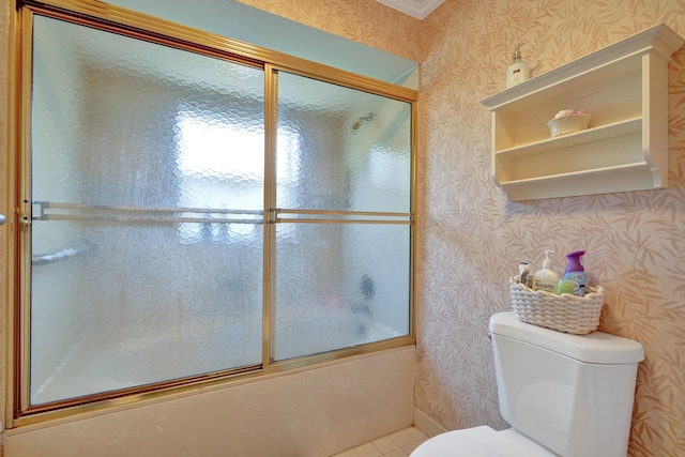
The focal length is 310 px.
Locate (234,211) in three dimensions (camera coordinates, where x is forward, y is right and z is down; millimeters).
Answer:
(1351, -472, -75)

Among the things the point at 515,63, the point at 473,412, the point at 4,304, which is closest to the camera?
the point at 4,304

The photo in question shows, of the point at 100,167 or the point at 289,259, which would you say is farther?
the point at 289,259

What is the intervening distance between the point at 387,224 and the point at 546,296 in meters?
0.88

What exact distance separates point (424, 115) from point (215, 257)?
1.35m

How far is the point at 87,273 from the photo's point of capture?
112 centimetres

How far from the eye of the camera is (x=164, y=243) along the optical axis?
123cm

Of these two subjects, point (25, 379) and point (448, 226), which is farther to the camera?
point (448, 226)

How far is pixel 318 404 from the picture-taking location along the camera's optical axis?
1.49 metres

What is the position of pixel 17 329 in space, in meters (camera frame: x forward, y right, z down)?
(1.02, -1.08, 0.33)

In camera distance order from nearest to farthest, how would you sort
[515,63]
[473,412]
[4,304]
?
[4,304]
[515,63]
[473,412]

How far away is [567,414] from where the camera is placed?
0.91 metres

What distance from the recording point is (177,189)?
4.10 feet

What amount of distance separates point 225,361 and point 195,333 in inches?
7.2

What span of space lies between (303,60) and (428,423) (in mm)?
1974

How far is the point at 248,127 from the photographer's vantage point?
4.53 feet

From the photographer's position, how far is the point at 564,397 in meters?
0.92

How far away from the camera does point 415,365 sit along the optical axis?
176 centimetres

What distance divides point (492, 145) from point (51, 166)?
5.34ft

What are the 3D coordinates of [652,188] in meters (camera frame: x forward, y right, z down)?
(0.89, 0.90, -0.12)

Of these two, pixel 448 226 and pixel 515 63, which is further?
pixel 448 226

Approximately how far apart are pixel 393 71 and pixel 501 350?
5.12ft

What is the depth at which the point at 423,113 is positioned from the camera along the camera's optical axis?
1.77m
